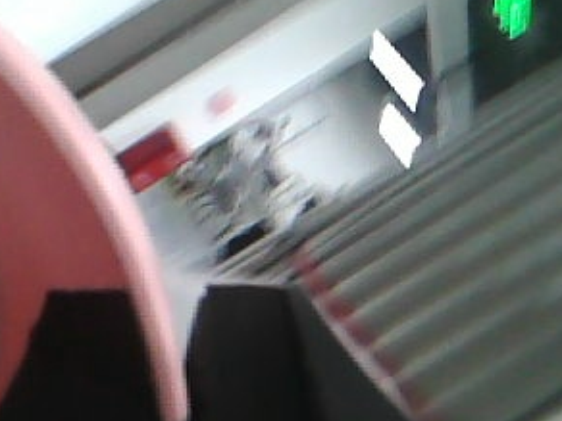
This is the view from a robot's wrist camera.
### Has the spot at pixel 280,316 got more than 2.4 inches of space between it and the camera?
Yes

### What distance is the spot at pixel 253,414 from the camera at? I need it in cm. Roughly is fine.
9

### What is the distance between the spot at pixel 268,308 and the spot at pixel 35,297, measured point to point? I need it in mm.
49

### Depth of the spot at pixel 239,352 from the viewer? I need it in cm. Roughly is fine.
10

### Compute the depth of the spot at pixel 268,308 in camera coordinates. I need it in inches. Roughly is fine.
4

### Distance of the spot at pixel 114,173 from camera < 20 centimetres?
Yes

